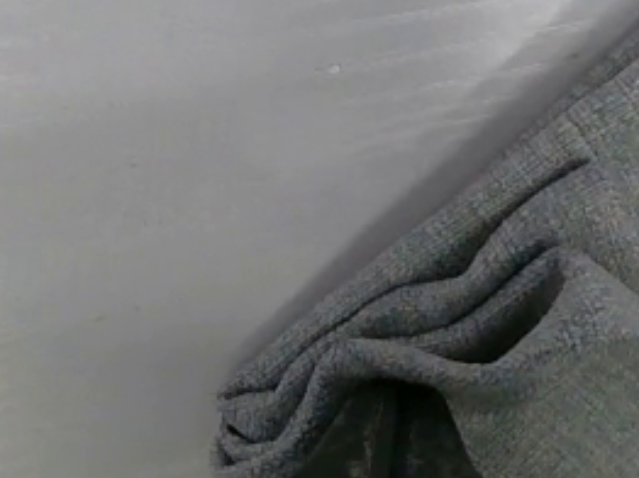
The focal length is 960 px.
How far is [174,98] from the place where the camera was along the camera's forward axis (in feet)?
0.42

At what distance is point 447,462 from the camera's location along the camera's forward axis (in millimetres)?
105

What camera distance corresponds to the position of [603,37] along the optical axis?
13.7 centimetres

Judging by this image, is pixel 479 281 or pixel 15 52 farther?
pixel 479 281

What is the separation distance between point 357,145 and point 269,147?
0.01 m

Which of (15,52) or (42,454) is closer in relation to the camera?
(15,52)

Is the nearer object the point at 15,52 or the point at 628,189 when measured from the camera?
the point at 15,52

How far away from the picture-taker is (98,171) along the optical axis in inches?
5.14

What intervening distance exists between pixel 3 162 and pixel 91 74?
16mm

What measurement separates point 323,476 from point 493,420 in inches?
2.41

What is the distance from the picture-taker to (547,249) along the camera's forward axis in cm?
14.7

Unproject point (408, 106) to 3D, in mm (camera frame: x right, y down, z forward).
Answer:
(13, -19, 135)

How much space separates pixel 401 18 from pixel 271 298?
44 mm

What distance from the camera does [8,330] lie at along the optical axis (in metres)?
0.14

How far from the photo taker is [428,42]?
132mm

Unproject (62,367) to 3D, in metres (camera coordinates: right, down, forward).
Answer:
(-0.036, 0.018, 0.140)

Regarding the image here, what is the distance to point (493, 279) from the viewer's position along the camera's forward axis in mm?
145

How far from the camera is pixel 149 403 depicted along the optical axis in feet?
0.48

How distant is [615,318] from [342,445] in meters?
0.06

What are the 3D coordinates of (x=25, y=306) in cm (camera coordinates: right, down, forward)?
(-4.0, 0.9, 13.6)

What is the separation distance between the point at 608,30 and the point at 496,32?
18 mm
